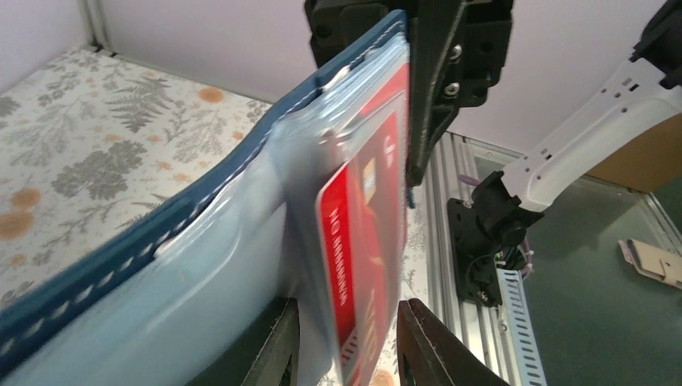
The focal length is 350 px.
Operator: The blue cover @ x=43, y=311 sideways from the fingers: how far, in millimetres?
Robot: left: 40 mm
